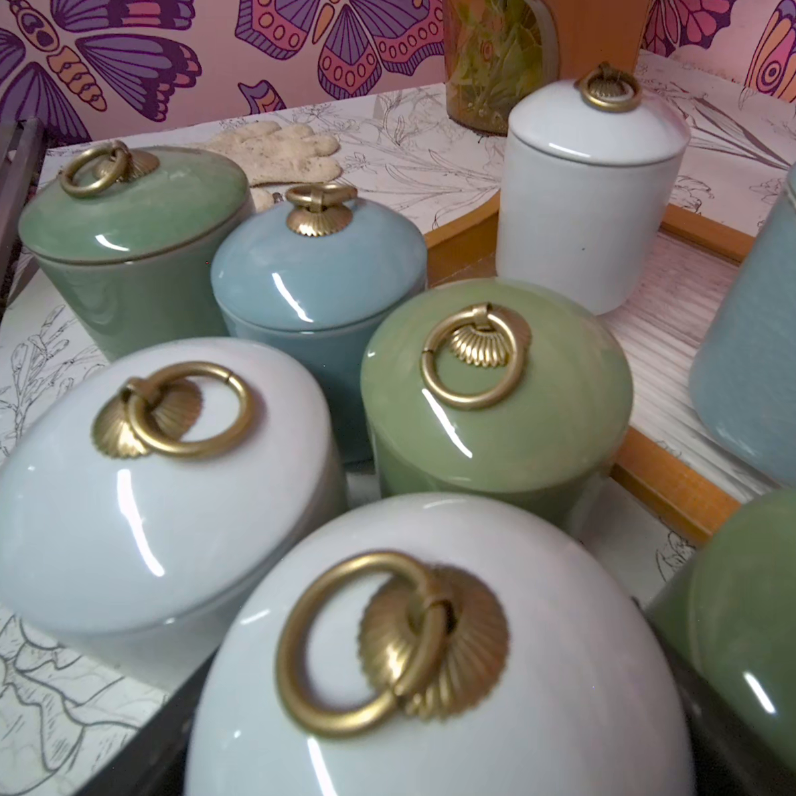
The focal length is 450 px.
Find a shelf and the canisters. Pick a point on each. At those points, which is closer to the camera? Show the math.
Shelf: at (671, 486), depth ≈ 16.6 cm
Canisters: at (497, 418), depth ≈ 10.4 cm
Compare the depths: 10.4 < 16.6
Answer: canisters
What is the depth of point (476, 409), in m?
0.10
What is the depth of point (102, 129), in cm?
48.7
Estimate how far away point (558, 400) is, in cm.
10.7
